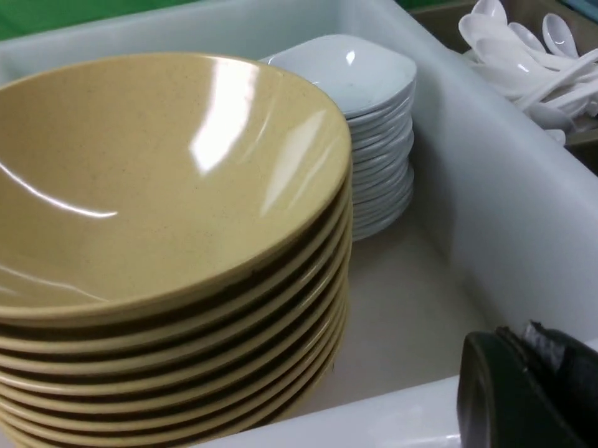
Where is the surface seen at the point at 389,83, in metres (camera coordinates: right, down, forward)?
(0.065, -0.100, 0.402)

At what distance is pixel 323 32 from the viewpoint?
0.60m

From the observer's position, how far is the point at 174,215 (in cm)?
34.8

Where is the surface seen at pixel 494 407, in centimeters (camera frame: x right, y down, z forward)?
(3.1, 2.9, 8.8)

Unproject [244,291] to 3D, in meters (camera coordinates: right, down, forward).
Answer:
(-0.021, 0.026, 0.214)

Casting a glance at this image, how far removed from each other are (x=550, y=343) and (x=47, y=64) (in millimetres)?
578

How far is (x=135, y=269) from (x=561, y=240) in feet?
0.80

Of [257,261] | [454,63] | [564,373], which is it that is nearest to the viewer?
[564,373]

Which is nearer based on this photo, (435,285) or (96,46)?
(435,285)

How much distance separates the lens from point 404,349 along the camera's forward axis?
15.95 inches

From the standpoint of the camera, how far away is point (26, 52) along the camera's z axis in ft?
1.83

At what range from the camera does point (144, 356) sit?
0.21 metres

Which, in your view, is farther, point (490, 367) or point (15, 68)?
point (15, 68)

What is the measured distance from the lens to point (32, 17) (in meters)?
0.58

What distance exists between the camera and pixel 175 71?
1.147 ft

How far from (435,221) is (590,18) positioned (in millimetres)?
323

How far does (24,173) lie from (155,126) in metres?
0.08

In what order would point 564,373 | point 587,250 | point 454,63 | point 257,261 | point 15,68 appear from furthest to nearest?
point 15,68
point 454,63
point 587,250
point 257,261
point 564,373

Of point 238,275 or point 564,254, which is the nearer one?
point 238,275

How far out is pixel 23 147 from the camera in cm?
32.4

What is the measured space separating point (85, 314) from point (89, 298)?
0.417ft

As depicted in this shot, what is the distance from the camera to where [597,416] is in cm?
8.9

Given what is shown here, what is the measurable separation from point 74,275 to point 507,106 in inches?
11.52
